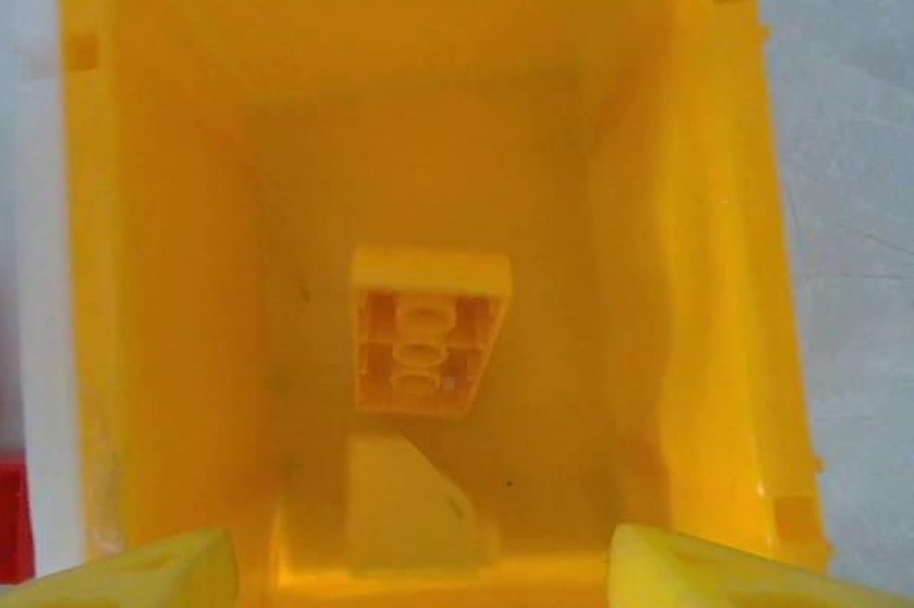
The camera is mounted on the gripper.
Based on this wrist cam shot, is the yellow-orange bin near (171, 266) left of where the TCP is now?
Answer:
Yes.
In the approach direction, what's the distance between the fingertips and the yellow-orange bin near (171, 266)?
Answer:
5.0 cm.
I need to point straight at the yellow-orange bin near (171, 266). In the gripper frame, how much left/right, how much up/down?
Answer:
Left 5.1 cm, up 2.9 cm.
